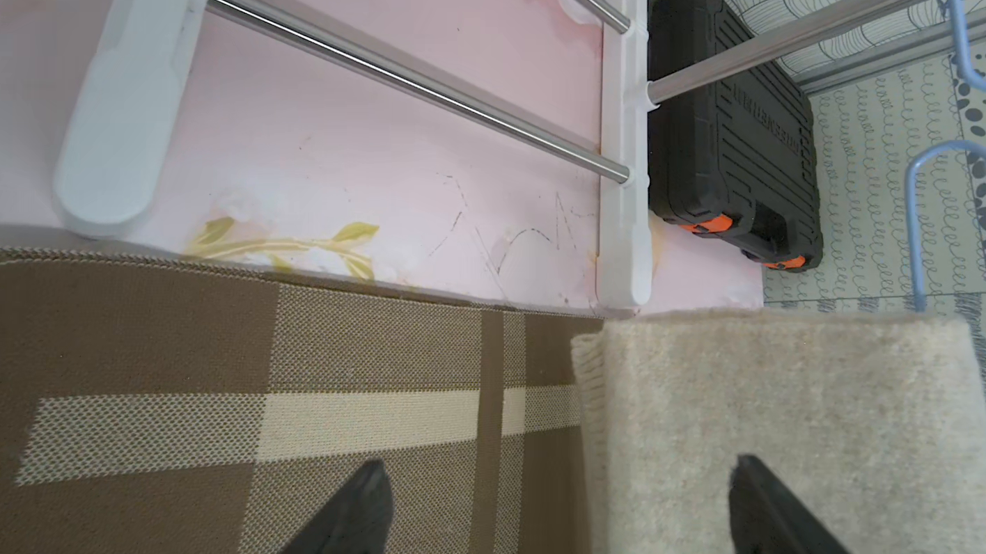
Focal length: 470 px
Query: If we only count the gripper's forward direction, how far is the cloth located at (145, 410) from the fingertips?
(1) 16.3 centimeters (2) 9.4 centimeters (3) 28.3 centimeters (4) 49.0 centimeters
Result: 2
Query: Which way is the cloth located at (145, 410) from the fingertips, left or right, and how far?
(1) left 19.3 centimeters (2) right 19.3 centimeters
Result: 1
